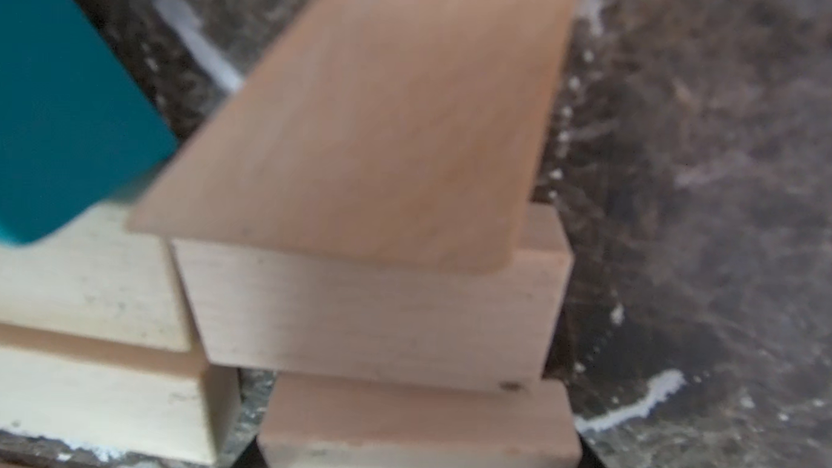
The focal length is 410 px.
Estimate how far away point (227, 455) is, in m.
0.12
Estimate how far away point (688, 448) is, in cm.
9.9
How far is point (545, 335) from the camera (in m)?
0.06
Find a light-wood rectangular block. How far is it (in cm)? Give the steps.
Location: (405, 416)
Edges: (257, 442), (581, 452)
Size in the image = sqrt((581 - 257)**2 + (452 - 442)**2) = 324 px
True size ~ 6.1 cm
Distance from the camera = focal length * true size / size in the image = 410 * 6.1 / 324 = 7.7 cm
